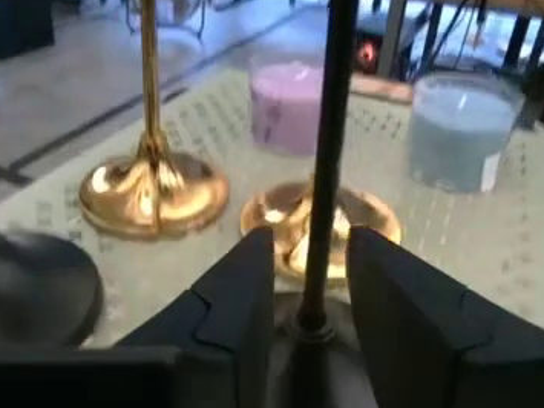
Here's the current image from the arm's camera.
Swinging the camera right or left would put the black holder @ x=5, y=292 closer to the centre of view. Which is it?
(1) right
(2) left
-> (2)
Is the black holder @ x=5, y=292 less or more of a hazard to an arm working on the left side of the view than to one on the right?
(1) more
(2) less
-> (1)
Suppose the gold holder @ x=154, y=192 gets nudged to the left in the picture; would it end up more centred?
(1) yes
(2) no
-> (2)
